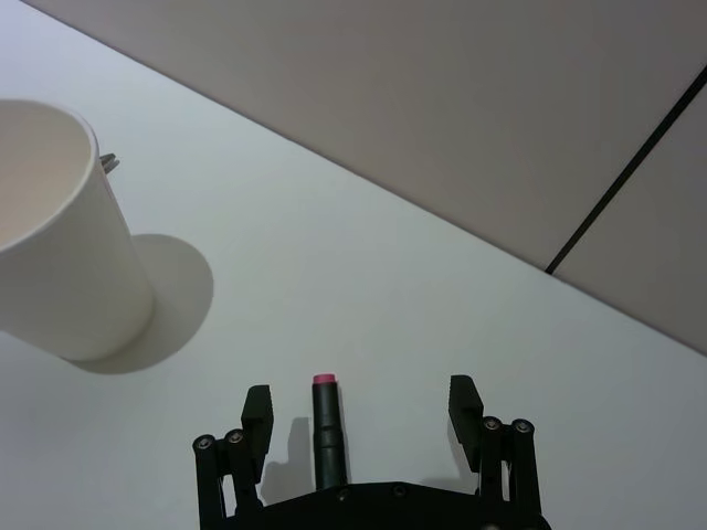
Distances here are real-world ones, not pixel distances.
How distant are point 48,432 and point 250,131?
0.255m

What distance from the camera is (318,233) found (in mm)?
312

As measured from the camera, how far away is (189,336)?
26.7 cm

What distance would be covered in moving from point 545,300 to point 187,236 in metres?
0.251

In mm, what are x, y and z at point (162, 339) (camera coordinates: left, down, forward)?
(115, 45, 264)

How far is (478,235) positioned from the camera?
31.4 cm

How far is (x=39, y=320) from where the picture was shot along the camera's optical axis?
19.7 centimetres

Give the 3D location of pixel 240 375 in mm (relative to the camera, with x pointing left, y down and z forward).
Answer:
(65, 65, 255)

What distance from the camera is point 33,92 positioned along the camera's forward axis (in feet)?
1.258

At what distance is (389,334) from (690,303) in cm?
17.6

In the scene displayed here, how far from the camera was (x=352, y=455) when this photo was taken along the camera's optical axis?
0.773 ft

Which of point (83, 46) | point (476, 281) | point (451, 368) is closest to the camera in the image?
point (451, 368)

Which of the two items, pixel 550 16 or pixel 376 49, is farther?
pixel 376 49

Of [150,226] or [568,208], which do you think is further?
[150,226]

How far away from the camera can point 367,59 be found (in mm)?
259

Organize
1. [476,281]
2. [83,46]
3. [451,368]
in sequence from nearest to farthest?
[451,368] → [476,281] → [83,46]

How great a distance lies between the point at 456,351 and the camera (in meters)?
0.272

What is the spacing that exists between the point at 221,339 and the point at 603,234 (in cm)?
23.6

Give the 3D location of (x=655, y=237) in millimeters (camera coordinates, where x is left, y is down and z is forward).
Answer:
(-165, -15, 234)

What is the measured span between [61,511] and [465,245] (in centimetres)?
28.0

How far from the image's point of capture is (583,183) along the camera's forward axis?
0.236 m

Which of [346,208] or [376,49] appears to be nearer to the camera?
[376,49]

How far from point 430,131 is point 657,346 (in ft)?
0.655
